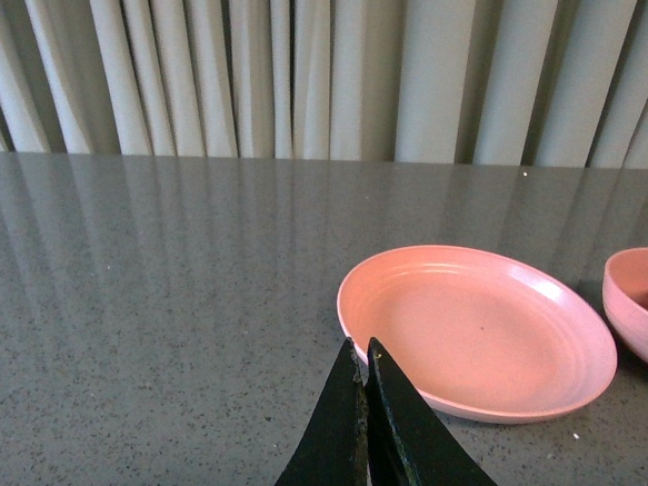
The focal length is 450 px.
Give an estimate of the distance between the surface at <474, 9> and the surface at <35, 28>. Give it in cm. Close to 62.7 cm.
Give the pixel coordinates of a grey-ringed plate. This photo doesn't show any grey-ringed plate.
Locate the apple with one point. I can't tell, because I don't see any apple.
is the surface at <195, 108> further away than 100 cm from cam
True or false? False.
